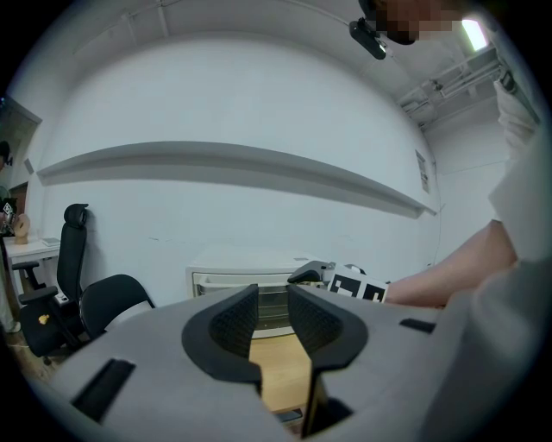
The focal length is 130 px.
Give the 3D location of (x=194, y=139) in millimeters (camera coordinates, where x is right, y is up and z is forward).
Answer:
(-400, 400, 522)

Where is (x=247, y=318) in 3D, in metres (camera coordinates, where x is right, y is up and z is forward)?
(-0.021, -0.074, 0.083)

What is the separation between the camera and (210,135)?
542 millimetres

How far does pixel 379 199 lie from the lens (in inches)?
40.69

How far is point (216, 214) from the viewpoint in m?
0.698

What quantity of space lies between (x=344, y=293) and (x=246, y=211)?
0.661m

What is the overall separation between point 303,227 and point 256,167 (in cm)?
47.6

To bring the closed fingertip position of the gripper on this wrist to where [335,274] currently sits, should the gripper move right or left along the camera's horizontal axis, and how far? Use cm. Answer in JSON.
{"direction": "right", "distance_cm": 8.7}

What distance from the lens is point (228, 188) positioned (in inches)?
28.30

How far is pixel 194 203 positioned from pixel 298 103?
0.907 meters

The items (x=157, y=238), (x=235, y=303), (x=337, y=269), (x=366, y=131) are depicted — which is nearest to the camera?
(x=235, y=303)

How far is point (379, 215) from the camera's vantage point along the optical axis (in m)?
1.031

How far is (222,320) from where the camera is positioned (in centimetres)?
6.1

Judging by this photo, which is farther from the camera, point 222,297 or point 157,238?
point 157,238

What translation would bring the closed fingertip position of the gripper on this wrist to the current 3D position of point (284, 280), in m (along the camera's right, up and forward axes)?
(0.017, -0.123, 0.248)

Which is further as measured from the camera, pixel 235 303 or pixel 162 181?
pixel 162 181

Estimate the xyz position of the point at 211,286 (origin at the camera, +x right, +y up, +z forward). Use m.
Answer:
(-0.145, -0.150, 0.261)

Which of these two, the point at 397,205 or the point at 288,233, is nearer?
the point at 288,233

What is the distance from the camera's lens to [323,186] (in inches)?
34.40

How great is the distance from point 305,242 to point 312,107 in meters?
0.915

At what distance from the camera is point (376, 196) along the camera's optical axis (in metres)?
1.024

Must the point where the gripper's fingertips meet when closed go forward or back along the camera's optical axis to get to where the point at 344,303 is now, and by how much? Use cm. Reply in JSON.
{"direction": "back", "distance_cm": 4.6}

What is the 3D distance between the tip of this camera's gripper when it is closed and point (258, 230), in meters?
0.654

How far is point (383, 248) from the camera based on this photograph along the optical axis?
41.07 inches

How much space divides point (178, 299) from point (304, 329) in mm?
913

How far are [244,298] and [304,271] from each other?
0.227 meters

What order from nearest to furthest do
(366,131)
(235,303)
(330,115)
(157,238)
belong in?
1. (235,303)
2. (157,238)
3. (330,115)
4. (366,131)
